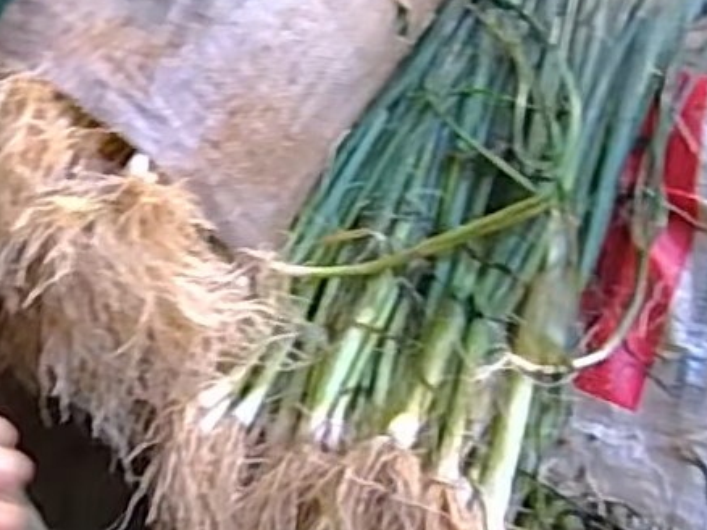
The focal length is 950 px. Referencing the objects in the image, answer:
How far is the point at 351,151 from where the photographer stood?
0.733 meters

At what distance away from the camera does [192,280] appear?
23.87 inches

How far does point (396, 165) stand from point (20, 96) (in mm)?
282

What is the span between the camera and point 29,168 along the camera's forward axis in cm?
55.6

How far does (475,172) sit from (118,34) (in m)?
0.271

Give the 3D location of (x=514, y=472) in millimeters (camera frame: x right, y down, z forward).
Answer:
(97, 125, 582)

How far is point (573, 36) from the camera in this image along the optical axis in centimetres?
76.0

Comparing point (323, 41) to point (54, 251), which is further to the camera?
point (323, 41)

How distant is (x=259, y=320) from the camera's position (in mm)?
645

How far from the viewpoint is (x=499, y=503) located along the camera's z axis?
1.867ft

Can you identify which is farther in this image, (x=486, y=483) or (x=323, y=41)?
(x=323, y=41)

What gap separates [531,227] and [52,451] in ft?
1.379

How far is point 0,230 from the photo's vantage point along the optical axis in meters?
0.561

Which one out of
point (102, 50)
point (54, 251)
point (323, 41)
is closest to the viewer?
point (54, 251)

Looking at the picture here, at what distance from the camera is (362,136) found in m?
0.740

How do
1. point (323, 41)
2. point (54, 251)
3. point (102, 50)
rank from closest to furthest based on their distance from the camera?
point (54, 251), point (102, 50), point (323, 41)

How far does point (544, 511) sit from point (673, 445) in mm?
91

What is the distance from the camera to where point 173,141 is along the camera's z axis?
59.8 centimetres

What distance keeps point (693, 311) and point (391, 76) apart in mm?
300

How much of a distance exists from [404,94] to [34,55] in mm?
294

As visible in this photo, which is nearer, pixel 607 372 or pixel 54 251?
pixel 54 251

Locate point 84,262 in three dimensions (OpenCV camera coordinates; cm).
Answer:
(-16.0, -0.2, 56.7)

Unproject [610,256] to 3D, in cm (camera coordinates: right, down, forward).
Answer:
(18.3, -0.7, 67.6)
